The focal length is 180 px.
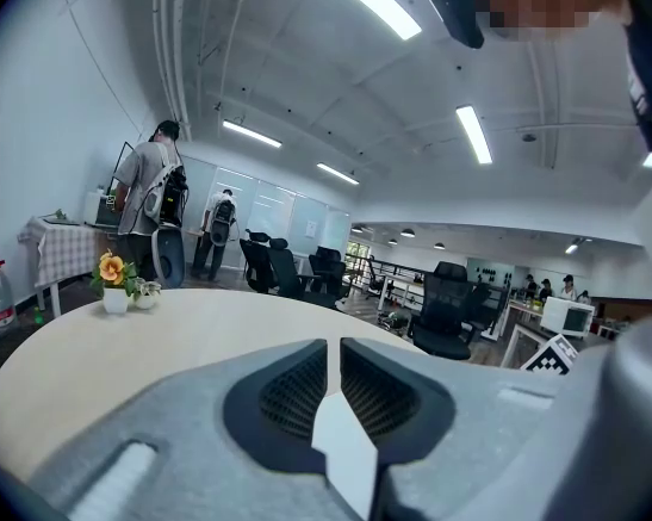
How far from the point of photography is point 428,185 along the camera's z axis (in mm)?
3851

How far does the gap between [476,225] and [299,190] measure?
4.35 m

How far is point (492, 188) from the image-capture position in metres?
2.63

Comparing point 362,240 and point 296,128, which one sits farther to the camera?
point 362,240

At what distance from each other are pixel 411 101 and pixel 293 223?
3.85 metres

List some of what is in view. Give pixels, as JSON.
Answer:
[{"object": "orange flower", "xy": [115, 287]}]

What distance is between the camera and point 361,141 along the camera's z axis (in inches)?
145.70

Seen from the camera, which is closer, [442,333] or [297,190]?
[442,333]

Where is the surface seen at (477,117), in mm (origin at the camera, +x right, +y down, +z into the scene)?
(1650, -1559, 1253)

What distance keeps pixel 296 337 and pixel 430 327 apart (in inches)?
62.92

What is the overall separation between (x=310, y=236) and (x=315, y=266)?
116.31 inches

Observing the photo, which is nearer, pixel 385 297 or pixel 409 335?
pixel 409 335

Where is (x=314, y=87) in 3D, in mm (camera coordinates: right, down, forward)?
(-238, -2982, 2354)

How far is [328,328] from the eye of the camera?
0.61m

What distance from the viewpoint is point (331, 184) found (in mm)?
5211

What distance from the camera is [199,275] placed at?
117.62 inches

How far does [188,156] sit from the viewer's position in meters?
3.13

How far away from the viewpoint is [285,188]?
177.92 inches
